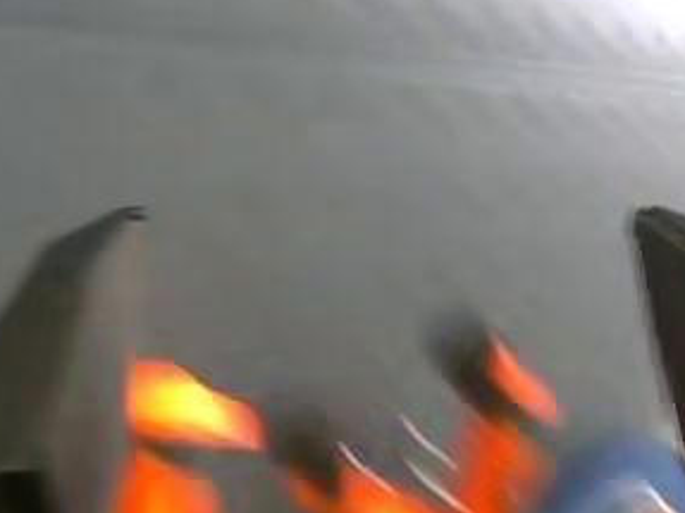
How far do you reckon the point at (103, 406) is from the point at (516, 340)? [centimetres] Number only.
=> 18.6
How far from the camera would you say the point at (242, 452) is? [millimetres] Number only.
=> 217
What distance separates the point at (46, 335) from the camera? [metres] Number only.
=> 0.102
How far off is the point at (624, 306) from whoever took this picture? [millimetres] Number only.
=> 315
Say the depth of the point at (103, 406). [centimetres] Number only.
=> 10.9
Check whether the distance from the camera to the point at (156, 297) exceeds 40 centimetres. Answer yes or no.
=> No
